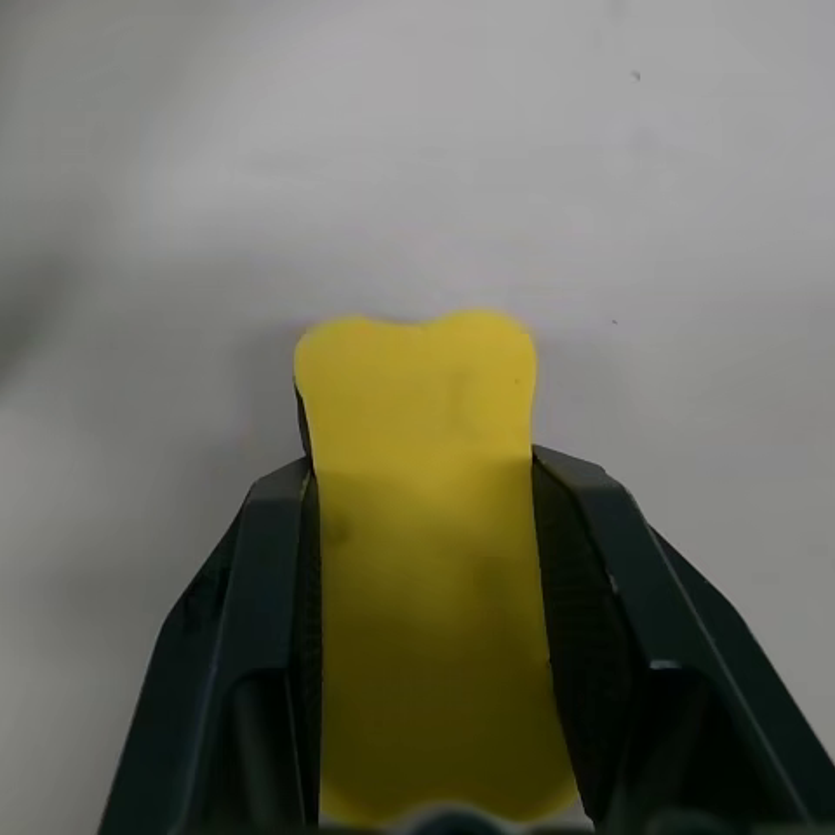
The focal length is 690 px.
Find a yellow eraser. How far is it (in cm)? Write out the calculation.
Position in the image: (418, 507)
Opposite edges: (419, 323), (448, 802)
Size in pixels = √((448 − 419)² + (802 − 323)²) = 480 px
Actual size ≈ 6.1 cm
Depth = focal length × actual size / size in pixels = 690 × 6.1 / 480 = 8.8 cm
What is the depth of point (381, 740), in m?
0.080
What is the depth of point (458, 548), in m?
0.088
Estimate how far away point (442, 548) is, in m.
0.088
